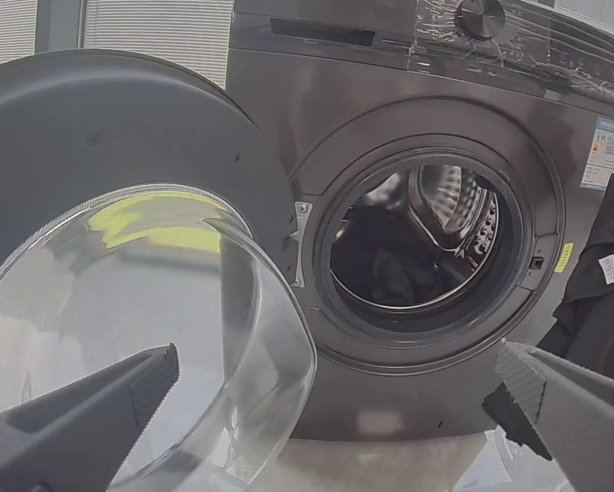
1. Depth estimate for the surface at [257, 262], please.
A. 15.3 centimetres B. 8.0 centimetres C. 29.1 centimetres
C. 29.1 centimetres
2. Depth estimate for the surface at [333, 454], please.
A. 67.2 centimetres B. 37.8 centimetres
A. 67.2 centimetres
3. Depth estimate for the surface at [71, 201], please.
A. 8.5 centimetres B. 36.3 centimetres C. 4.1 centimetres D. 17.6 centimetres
D. 17.6 centimetres
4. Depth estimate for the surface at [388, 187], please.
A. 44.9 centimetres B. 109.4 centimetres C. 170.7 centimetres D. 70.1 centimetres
D. 70.1 centimetres
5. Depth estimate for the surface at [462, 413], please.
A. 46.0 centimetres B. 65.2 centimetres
B. 65.2 centimetres
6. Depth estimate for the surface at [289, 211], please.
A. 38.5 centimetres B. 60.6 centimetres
A. 38.5 centimetres
